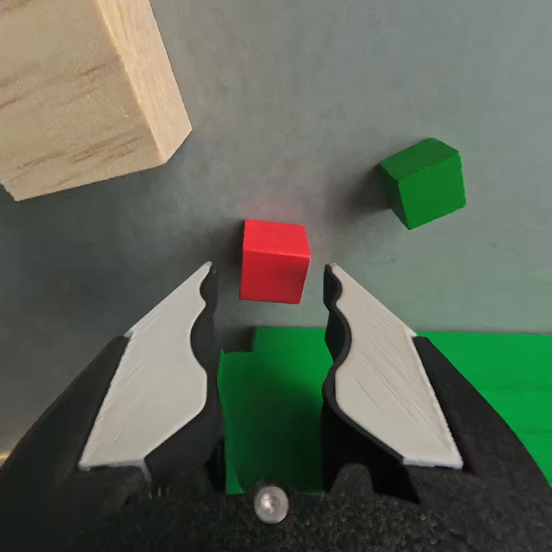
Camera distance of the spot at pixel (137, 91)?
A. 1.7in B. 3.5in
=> B.
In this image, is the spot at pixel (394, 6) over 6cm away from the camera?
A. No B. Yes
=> B.
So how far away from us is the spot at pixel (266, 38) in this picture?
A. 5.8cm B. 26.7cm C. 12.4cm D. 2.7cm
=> C.
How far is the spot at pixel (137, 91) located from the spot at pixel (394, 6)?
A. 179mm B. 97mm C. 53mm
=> B.
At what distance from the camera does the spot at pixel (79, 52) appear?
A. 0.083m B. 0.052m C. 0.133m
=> A.
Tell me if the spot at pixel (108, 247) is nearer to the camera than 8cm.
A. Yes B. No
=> B.
